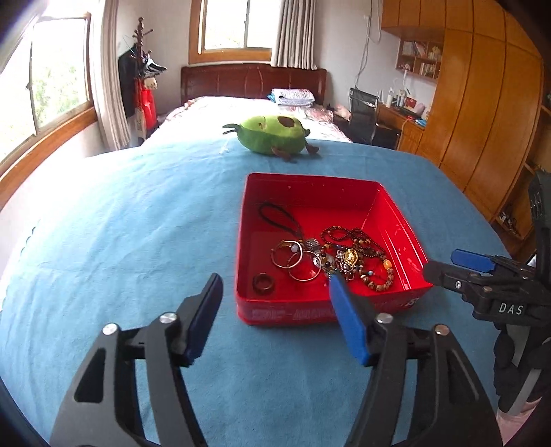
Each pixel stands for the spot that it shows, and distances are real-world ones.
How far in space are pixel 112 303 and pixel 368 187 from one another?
47.1 centimetres

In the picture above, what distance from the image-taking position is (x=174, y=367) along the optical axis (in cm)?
5.2

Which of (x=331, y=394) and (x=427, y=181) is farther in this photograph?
(x=427, y=181)

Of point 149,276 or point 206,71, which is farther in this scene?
point 206,71

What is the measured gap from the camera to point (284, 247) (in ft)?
1.060

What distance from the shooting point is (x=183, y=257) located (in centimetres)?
29.2

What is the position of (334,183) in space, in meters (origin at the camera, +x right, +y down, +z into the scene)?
(0.105, -0.076, 0.366)

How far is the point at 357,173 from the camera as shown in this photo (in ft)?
1.680

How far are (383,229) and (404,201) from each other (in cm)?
16.2

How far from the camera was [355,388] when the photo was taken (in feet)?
0.580

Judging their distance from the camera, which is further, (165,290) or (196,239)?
(196,239)

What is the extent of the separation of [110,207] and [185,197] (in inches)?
7.24

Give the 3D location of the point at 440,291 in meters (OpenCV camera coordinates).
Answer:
(0.285, 0.114, 0.271)

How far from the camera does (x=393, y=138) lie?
77.63 inches

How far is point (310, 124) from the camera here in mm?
1831

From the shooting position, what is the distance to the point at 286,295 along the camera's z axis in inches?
10.46

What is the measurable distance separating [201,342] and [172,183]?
430 mm

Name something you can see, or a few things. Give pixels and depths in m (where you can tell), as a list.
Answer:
- blue cloth (138, 241): 0.302 m
- brown ring (263, 282)
- black cord (278, 216)
- wooden headboard (255, 81): 2.136 m
- green avocado plush (272, 134): 0.493 m
- wooden wardrobe (482, 121)
